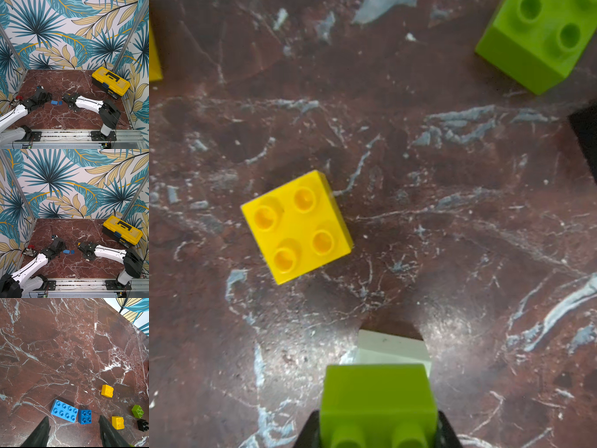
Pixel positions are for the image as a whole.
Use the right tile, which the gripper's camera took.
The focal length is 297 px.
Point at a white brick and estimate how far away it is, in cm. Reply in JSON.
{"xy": [393, 348], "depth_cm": 13.4}
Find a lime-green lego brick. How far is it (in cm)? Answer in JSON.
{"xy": [378, 435], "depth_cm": 8.0}
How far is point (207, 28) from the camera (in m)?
0.12
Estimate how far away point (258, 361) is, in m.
0.14
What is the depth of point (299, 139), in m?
0.13
